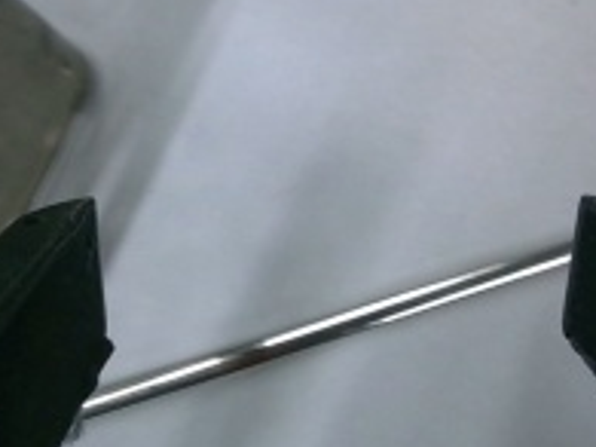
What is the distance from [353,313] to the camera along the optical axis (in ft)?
0.539

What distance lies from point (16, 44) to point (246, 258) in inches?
2.85

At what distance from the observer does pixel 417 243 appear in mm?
164

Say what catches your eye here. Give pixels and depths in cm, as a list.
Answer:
- rod [490,280]: 16.2 cm

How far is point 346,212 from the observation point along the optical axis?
16.5cm

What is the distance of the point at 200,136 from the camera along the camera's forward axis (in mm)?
168

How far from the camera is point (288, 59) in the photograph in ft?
0.550

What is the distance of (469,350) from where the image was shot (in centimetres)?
16.2

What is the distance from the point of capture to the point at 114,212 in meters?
0.169

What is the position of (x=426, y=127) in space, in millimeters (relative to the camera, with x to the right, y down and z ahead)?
(32, -24, 165)

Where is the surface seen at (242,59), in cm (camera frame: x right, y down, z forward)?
(-1.4, -4.2, 16.8)

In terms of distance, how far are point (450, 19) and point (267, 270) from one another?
0.256 feet

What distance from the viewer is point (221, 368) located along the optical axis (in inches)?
6.51

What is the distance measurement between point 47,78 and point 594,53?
0.428 feet

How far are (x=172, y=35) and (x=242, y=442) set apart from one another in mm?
104
